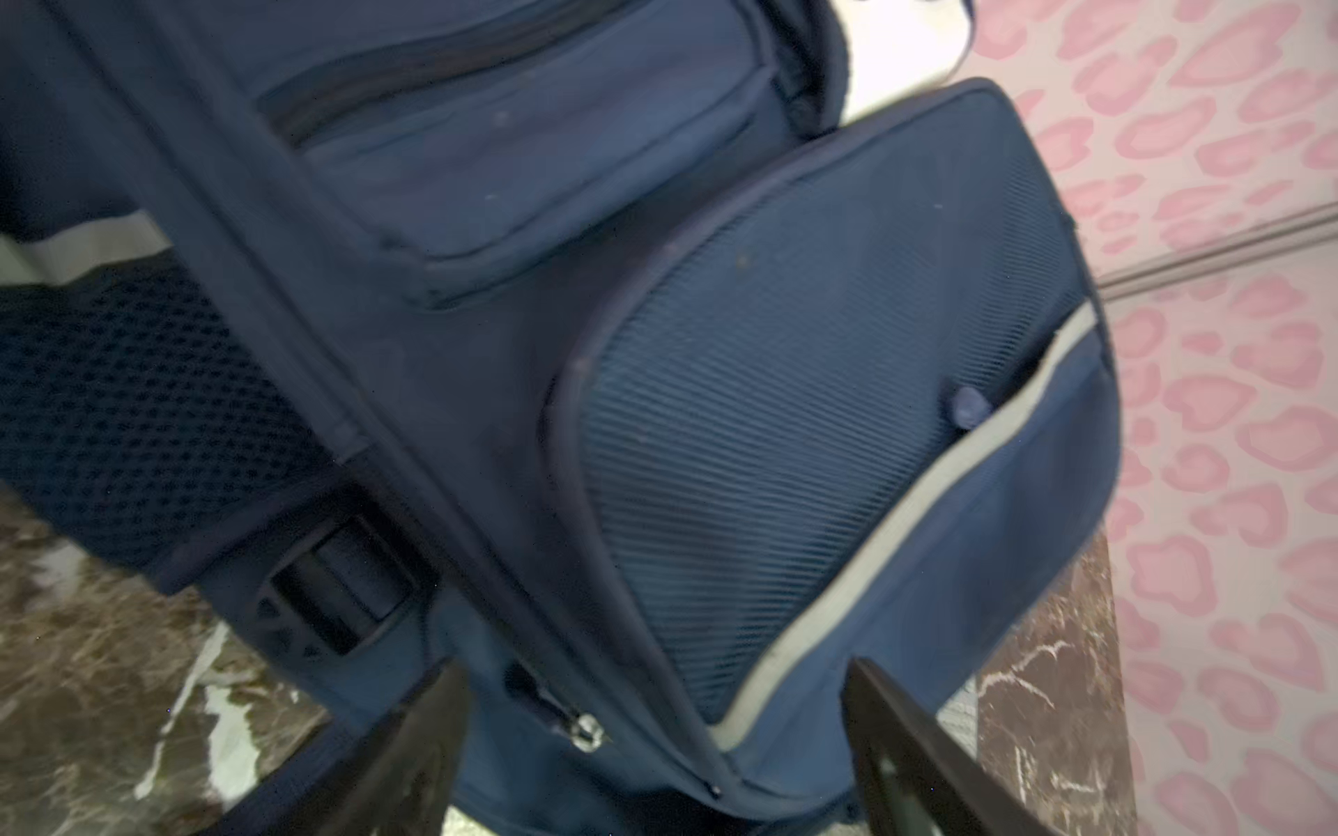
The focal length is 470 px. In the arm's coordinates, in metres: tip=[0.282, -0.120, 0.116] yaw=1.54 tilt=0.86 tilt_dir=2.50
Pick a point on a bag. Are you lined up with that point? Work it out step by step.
Bag: at (587, 378)
Where the gripper would land if lowered vertically: (620, 674)
Offset right in the image: about -0.017 m
Offset up in the image: about 0.057 m
Image right, in the arm's axes = (cos(yaw), sin(yaw)) = (cos(1.54), sin(1.54)) = (0.031, 1.000)
Image up, in the arm's axes = (-sin(yaw), cos(yaw)) = (-1.000, 0.031)
Move = offset right * image right + offset up * image up = -0.017 * (0.031, 1.000) + 0.057 * (-1.000, 0.031) = (-0.058, -0.015) m
Target = tip + move = (0.282, -0.120) + (-0.058, -0.015) = (0.224, -0.135) m
Length of the move = sqrt((-0.058)^2 + (-0.015)^2) = 0.060 m
Lined up (within 0.02 m)? 0.060 >= 0.02, so no
